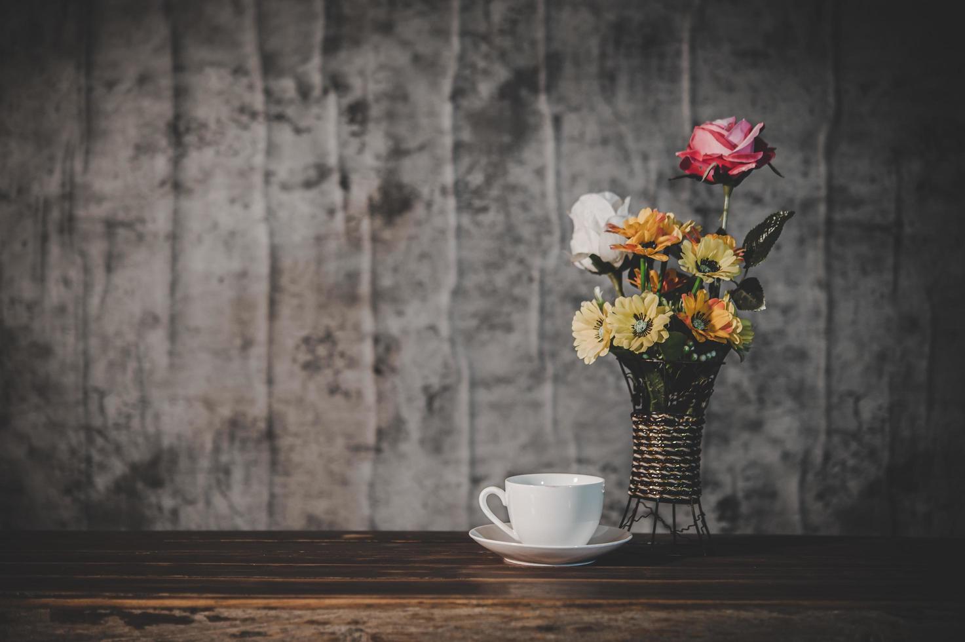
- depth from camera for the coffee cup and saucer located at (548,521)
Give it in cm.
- 98.8 cm
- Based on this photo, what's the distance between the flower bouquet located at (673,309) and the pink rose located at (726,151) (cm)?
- 14.9 cm
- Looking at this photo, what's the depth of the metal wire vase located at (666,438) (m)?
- 1.050 m
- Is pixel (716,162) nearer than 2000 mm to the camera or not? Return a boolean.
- true
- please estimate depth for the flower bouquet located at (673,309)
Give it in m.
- 1.050 m
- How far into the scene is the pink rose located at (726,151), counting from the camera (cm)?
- 103.3 cm
